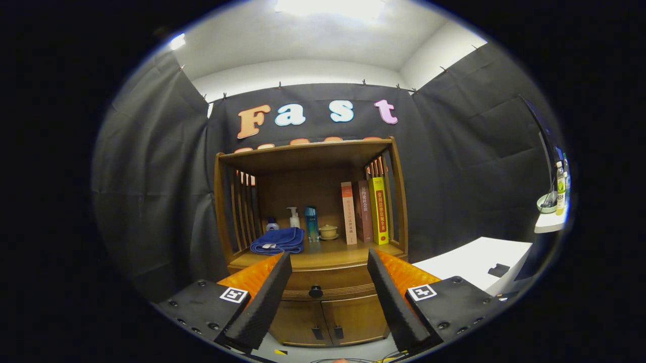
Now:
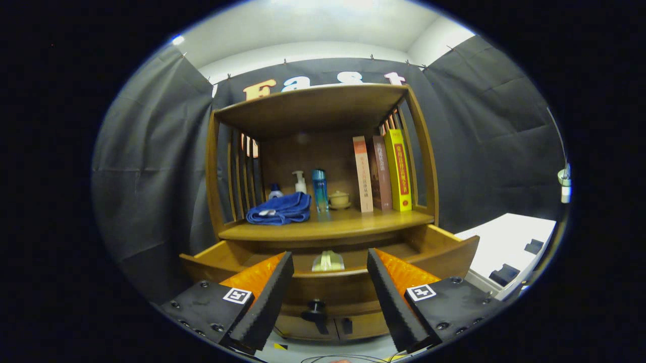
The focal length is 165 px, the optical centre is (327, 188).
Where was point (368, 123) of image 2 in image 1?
[355, 164]
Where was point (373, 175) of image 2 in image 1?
[357, 214]
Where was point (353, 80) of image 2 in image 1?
[344, 110]
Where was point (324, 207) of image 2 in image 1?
[315, 238]
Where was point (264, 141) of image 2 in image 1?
[261, 177]
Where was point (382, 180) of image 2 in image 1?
[365, 218]
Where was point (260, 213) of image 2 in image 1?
[263, 246]
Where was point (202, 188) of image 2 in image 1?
[199, 211]
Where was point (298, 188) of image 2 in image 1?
[292, 222]
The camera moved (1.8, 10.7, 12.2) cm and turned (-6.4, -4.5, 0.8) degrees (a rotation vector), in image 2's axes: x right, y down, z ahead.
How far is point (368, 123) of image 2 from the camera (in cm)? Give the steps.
In image 1: (355, 164)
Lens distortion: too large to triangulate
Depth by eye ≈ 69.3 cm
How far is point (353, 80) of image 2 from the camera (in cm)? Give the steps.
In image 1: (344, 110)
Lens distortion: too large to triangulate
Depth by eye ≈ 122.2 cm
